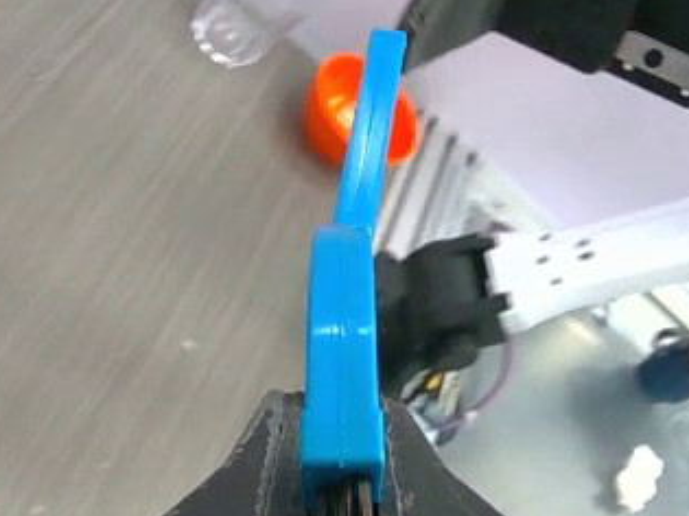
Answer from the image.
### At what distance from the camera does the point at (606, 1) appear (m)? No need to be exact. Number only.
0.26

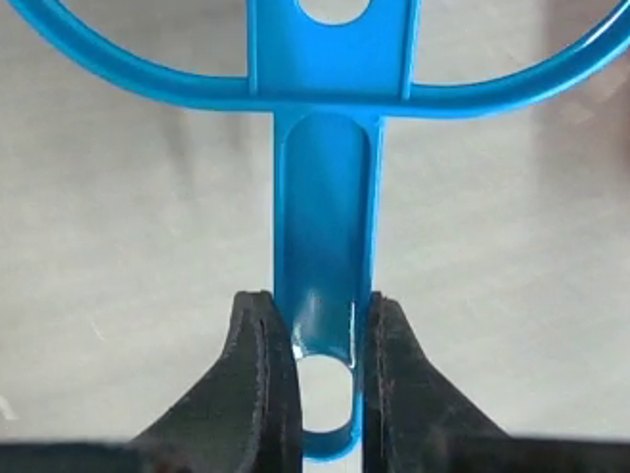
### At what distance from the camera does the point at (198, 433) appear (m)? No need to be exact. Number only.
0.08

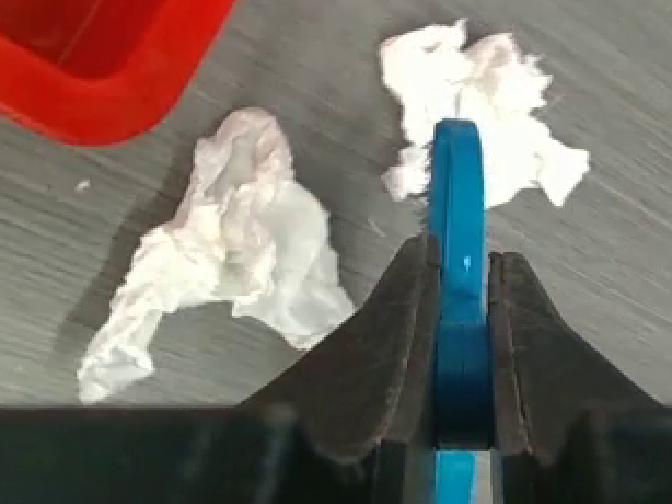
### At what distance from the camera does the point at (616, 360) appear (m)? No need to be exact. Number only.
0.35

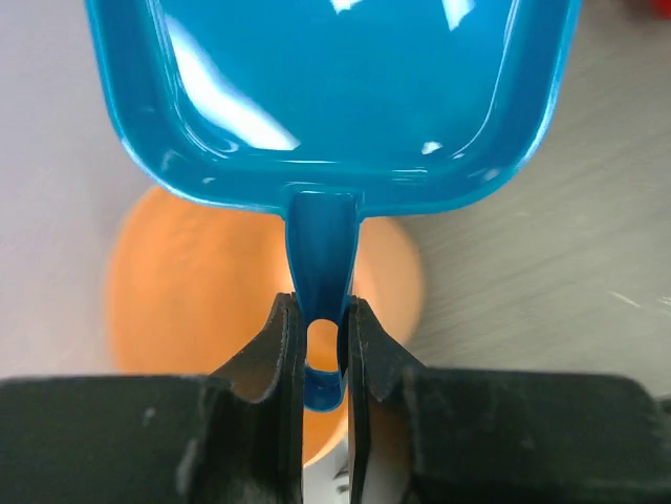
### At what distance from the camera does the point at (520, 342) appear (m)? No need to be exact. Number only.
0.45

